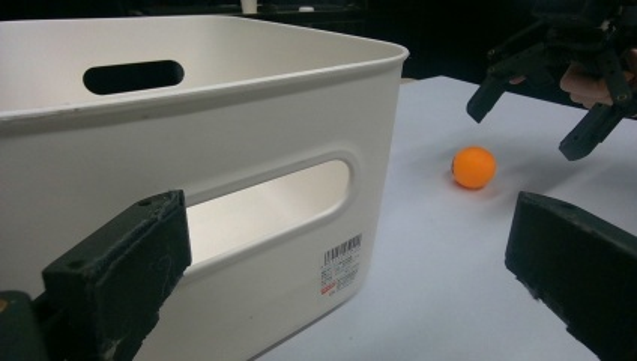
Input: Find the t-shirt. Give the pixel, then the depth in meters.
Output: No t-shirt in view, so I can't say.
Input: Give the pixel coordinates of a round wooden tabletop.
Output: This image doesn't seem to have a round wooden tabletop in it.
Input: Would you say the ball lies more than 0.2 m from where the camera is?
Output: yep
